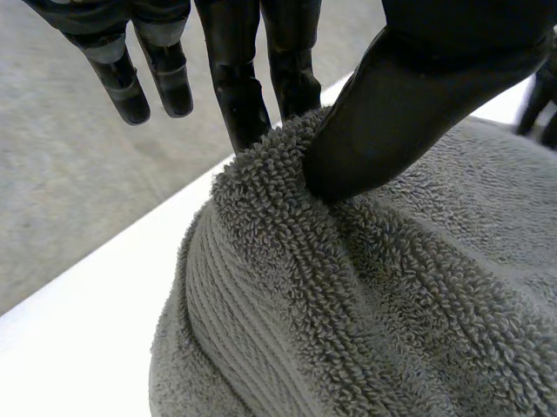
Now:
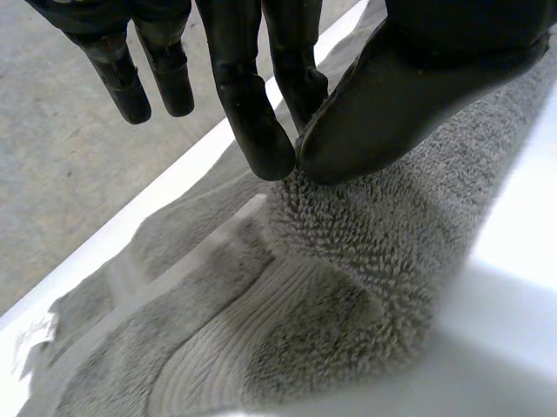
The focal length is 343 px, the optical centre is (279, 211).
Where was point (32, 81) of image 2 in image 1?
[2, 132]
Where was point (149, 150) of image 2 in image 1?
[114, 207]
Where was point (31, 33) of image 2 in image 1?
[10, 87]
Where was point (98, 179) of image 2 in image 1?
[57, 232]
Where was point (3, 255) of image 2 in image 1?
out of view
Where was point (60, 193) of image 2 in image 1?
[13, 244]
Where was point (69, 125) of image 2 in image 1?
[34, 178]
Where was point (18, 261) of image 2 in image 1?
out of view
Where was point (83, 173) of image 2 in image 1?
[42, 225]
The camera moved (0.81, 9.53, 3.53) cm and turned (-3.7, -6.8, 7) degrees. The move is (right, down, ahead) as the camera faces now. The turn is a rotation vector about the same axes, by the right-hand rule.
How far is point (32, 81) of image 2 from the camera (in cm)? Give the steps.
In image 1: (2, 132)
Lens distortion: small
Without the rotation = (2, 132) rotated by (3.7, 6.8, -7) degrees = (53, 146)
Parallax in y = 146 − 81 = 65 px
Pixels from centre = 146 − 211 = -65 px
Depth = (focal length × move down − pixels from centre × move ahead) ÷ parallax = (343 × 9.53 − (-65) × 3.53) ÷ 65 = (3268.79 − (-229.45)) ÷ 65 = 3498.24 ÷ 65 = 53.8 cm
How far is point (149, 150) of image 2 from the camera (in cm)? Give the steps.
In image 1: (114, 207)
Lens distortion: small
Without the rotation = (114, 207) rotated by (3.7, 6.8, -7) degrees = (161, 202)
Parallax in y = 202 − 150 = 52 px
Pixels from centre = 202 − 211 = -9 px
Depth = (focal length × move down − pixels from centre × move ahead) ÷ parallax = (343 × 9.53 − (-9) × 3.53) ÷ 52 = (3268.79 − (-31.77)) ÷ 52 = 3300.56 ÷ 52 = 63.5 cm
